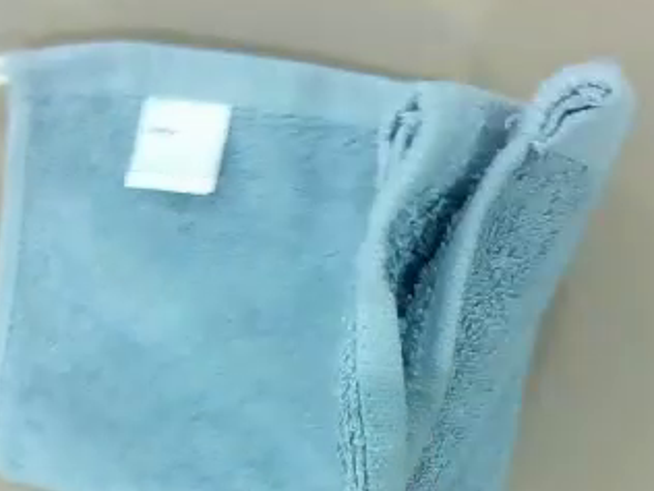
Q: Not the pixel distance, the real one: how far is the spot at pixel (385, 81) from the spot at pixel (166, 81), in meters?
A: 0.079 meters
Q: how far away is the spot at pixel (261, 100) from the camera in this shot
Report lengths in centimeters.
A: 26.4 centimeters
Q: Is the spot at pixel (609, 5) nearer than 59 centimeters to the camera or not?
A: Yes
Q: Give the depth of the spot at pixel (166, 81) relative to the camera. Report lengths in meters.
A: 0.267 meters
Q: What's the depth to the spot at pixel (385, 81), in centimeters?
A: 26.0 centimeters
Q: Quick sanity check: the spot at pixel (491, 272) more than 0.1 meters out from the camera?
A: Yes
